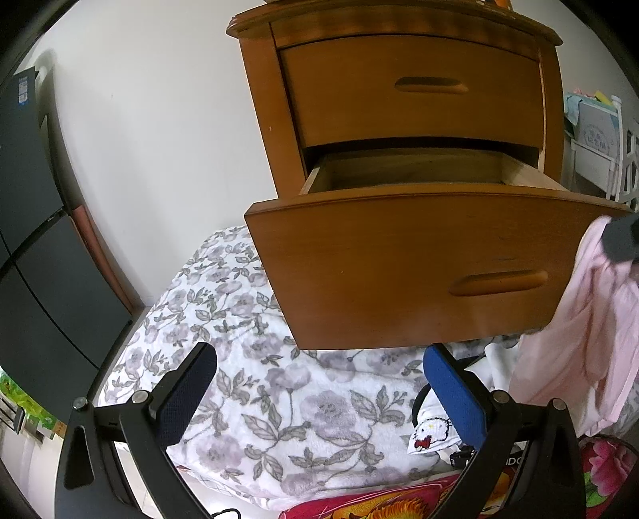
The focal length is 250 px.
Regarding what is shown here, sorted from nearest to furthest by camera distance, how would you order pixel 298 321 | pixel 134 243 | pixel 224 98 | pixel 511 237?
pixel 511 237 < pixel 298 321 < pixel 224 98 < pixel 134 243

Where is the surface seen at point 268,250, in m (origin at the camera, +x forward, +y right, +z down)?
(0.163, -0.034, -0.016)

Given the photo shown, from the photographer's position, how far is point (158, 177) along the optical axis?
74.5 centimetres

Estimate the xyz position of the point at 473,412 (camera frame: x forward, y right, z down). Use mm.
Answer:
(60, 51, 46)

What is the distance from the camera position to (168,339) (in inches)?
17.20

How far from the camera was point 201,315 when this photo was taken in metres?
0.48

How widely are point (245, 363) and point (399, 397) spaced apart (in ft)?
0.80

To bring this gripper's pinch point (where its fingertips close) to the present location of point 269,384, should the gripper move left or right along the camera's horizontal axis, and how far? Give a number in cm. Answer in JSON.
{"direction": "left", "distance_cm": 7.4}

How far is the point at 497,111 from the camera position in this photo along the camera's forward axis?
211 millimetres

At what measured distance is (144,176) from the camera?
745 mm

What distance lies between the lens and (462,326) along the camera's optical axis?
0.619 feet

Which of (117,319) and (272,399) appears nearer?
(272,399)

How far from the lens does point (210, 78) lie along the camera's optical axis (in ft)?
1.69

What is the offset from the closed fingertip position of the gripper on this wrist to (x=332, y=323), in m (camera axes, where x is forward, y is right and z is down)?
(0.072, 0.011, 0.006)

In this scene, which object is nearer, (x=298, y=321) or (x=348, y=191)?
(x=348, y=191)

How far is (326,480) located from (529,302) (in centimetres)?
28.1

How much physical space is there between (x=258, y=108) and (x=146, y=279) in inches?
50.25

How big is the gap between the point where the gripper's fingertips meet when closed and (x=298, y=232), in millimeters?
65

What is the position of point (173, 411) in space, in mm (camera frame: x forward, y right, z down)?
(63, -50, 47)

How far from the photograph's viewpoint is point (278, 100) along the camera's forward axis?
250 mm

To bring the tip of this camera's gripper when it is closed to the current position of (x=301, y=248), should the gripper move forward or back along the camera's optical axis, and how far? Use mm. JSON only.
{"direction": "forward", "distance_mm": 28}

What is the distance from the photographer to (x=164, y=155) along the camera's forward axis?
0.69m

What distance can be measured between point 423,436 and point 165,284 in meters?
1.31

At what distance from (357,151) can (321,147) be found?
6.3 cm

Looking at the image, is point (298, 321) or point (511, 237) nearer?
point (511, 237)

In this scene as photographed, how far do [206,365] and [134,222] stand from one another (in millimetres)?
1175

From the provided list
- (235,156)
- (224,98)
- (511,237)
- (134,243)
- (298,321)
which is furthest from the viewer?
(134,243)
